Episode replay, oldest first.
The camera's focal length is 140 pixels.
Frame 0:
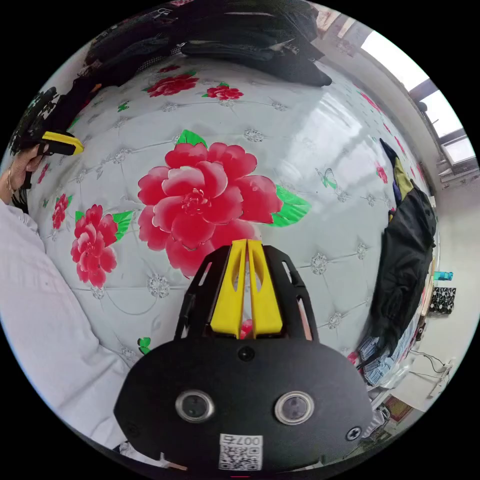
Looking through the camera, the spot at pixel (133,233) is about 165 millimetres away.
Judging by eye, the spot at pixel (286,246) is 193 millimetres from the camera.
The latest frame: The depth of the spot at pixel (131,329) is 157 millimetres.
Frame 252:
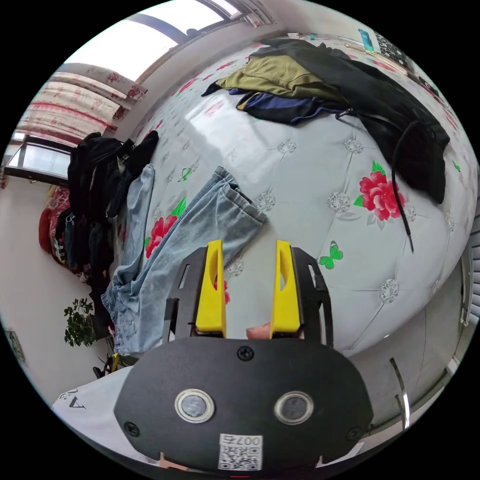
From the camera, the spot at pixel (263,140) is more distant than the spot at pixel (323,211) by 59 millimetres.
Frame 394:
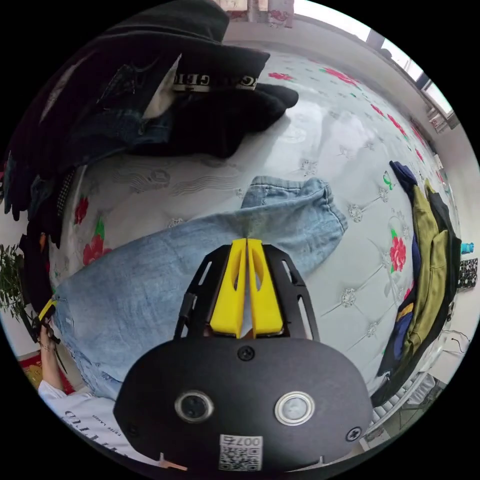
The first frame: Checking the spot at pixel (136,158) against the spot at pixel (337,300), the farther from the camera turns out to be the spot at pixel (337,300).
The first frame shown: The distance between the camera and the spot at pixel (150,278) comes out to 169 millimetres.
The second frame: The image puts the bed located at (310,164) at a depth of 194 millimetres.
